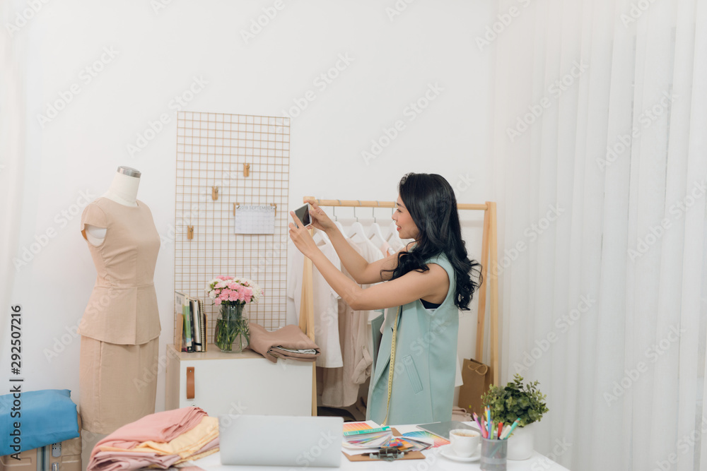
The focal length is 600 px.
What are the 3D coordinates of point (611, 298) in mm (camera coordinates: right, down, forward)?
(1137, 278, 2654)

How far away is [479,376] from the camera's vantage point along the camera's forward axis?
136 inches

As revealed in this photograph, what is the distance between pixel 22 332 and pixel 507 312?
2626mm

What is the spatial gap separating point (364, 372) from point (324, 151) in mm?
1295

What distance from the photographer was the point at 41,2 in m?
3.07

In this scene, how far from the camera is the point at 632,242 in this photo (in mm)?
2551

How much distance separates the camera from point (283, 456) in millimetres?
1445

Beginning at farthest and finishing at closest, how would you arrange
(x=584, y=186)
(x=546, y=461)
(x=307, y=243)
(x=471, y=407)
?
(x=471, y=407)
(x=584, y=186)
(x=307, y=243)
(x=546, y=461)

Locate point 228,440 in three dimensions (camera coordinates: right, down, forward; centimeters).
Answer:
(-30, 49, 144)

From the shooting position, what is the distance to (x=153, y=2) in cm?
324

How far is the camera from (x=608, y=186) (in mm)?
2689

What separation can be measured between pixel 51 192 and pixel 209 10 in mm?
1297

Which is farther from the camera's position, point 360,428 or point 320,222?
point 320,222

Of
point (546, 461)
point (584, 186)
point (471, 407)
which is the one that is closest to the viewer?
point (546, 461)

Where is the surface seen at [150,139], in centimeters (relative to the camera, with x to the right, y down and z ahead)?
(-110, -52, 324)

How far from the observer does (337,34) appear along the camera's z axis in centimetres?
355

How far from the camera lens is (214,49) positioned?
3344 millimetres

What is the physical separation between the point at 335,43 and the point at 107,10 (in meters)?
1.25

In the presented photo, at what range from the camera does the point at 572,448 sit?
9.45 ft

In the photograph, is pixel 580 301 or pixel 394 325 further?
pixel 580 301

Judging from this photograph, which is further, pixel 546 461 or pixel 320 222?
pixel 320 222

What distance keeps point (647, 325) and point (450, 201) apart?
101 centimetres

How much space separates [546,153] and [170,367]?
225 centimetres
